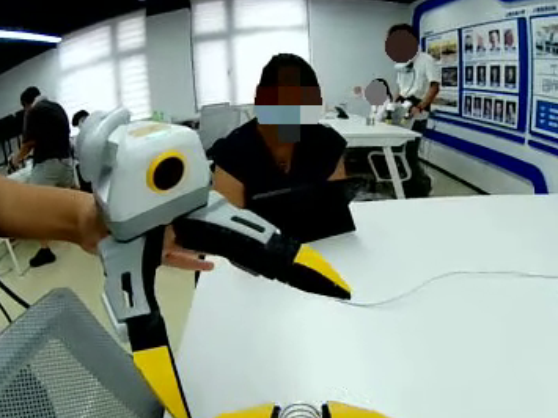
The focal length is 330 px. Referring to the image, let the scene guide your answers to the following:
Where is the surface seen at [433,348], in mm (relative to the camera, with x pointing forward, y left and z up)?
(331, -180, -160)

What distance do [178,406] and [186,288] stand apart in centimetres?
187.2

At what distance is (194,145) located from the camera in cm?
20.2

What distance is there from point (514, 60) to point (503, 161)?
0.993 metres

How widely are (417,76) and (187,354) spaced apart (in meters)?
2.610

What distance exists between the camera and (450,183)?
11.828 ft

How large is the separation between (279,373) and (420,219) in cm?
51.4

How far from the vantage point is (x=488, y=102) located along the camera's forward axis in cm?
272.6

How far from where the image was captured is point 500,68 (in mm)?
2403

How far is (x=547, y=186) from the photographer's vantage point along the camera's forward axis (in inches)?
80.32

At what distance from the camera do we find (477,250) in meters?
0.537

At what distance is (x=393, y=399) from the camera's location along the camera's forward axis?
272mm

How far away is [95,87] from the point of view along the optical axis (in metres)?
4.198

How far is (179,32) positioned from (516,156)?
438.0cm

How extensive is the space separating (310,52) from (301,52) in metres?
0.129

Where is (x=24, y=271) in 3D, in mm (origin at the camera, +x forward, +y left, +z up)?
(2254, 2271, -457)

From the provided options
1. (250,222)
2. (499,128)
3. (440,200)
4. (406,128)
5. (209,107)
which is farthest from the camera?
(209,107)

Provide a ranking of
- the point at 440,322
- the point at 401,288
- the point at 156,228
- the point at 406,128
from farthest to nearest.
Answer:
the point at 406,128, the point at 401,288, the point at 440,322, the point at 156,228

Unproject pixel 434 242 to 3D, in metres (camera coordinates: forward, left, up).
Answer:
(0.582, -0.297, -0.060)

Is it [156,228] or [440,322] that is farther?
[440,322]

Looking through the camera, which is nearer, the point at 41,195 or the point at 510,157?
the point at 41,195

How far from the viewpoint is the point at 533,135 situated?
213.9 centimetres

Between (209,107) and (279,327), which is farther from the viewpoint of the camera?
(209,107)
